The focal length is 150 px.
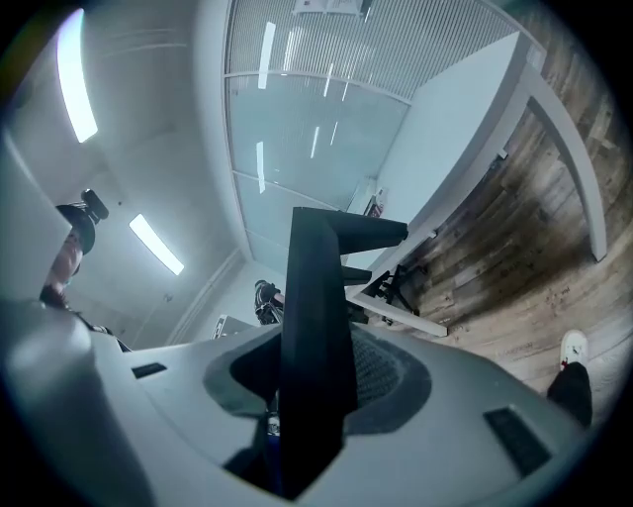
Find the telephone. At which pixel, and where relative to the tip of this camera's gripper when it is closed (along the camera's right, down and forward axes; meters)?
[315, 337], offset (0.006, -0.001, -0.023)

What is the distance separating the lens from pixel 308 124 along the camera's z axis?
3.263ft

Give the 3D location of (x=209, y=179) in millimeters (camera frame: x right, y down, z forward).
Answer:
(-1648, -1105, 1887)

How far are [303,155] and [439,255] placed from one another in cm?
147.3

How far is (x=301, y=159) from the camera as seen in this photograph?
126.0 centimetres

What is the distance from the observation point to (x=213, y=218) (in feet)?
7.833

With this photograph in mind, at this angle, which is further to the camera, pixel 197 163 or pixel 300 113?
pixel 197 163

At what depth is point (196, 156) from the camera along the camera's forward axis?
152.9 cm

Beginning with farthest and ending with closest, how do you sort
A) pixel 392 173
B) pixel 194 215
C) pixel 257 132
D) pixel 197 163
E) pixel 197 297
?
pixel 197 297, pixel 194 215, pixel 197 163, pixel 257 132, pixel 392 173

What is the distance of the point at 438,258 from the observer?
41.03 inches

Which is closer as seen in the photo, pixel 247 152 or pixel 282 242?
pixel 247 152

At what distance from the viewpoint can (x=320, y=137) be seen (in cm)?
104.5

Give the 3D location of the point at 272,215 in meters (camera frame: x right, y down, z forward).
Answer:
(-0.606, -0.500, 1.994)

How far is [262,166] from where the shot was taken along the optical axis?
1.453m

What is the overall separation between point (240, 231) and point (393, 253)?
2750 mm

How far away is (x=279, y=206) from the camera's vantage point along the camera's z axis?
181.8 cm

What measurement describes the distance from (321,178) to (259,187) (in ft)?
2.762

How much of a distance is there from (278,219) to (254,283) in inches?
72.46
